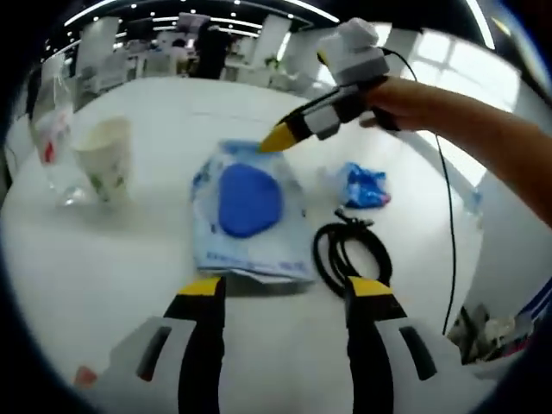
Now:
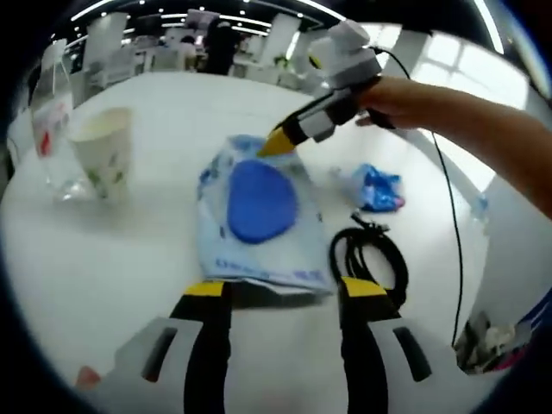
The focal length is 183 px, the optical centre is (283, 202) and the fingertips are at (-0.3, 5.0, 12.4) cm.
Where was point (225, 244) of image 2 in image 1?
[216, 239]
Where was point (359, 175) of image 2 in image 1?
[343, 173]
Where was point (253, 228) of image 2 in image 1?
[241, 225]
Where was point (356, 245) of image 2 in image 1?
[339, 239]
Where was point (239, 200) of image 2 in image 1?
[228, 200]
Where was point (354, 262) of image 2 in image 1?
[336, 255]
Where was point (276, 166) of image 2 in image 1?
[263, 168]
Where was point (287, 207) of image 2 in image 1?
[274, 204]
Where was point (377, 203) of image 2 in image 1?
[362, 199]
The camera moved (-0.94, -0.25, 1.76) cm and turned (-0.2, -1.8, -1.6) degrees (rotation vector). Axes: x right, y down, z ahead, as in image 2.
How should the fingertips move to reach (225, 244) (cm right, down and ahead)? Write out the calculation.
Same point in image 1: (216, 239)
Lens distortion: small
Corrected for the turn = (216, 239) rotated by (0.2, 1.8, 1.6) degrees = (222, 236)
Parallax in y = 236 − 244 = -8 px, too small to triangulate
Depth ≈ 13.8 cm
Right of the camera ≈ -4.5 cm
Down from the camera ≈ 3.4 cm
Offset = (right, down, depth) − fingertips = (-4.5, 3.4, 13.8) − (-0.3, 5.0, 12.4) = (-4.2, -1.6, 1.4) cm
Between the fingers? maybe
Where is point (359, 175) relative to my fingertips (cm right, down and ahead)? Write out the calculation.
Same point in image 1: (343, 173)
Lens distortion: small
Corrected for the turn = (343, 173) rotated by (0.2, 1.8, 1.6) degrees = (350, 174)
Parallax in x = 350 − 359 = -9 px, too small to triangulate
Depth ≈ 26.7 cm
Right of the camera ≈ 11.9 cm
Down from the camera ≈ -4.2 cm
Offset = (right, down, depth) − fingertips = (11.9, -4.2, 26.7) − (-0.3, 5.0, 12.4) = (12.2, -9.2, 14.3) cm
Between the fingers? no
